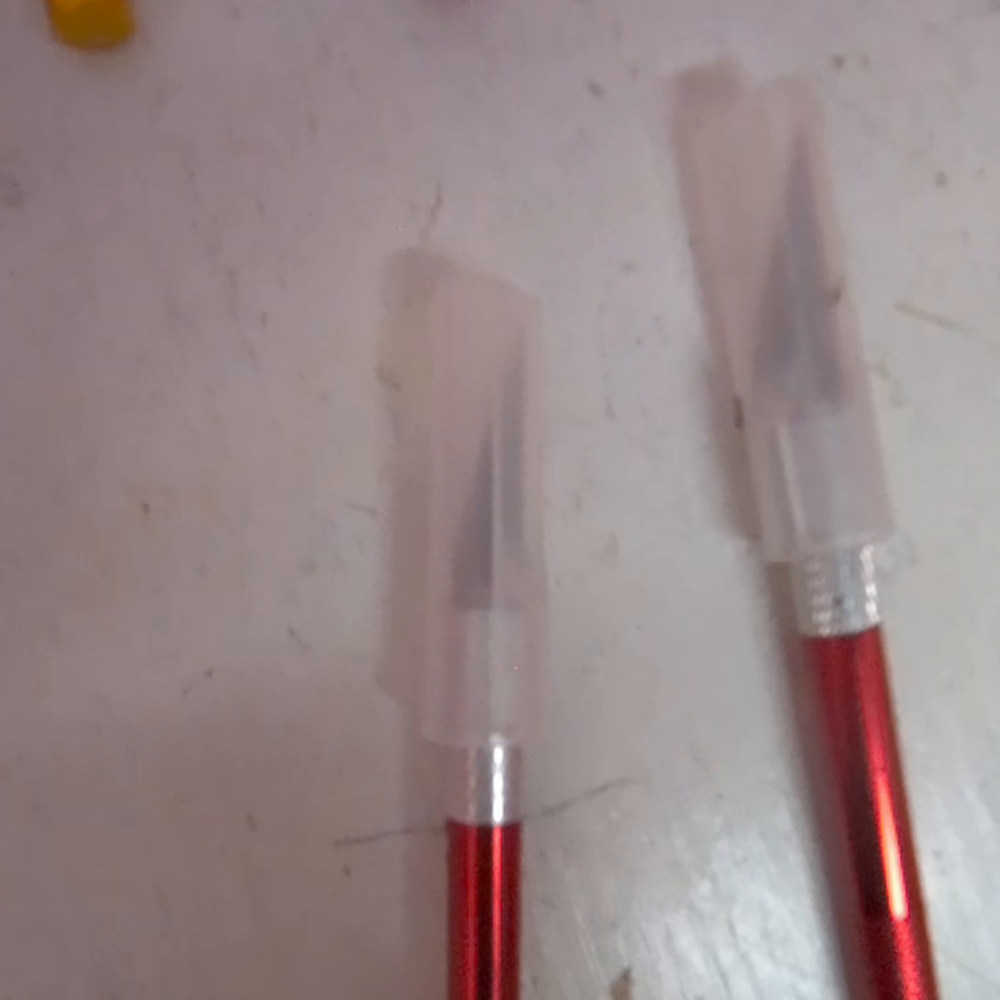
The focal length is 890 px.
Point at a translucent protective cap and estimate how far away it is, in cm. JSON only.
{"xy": [762, 224], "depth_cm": 8.5}
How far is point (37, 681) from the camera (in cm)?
9.0
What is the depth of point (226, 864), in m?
0.093
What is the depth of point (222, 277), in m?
0.087
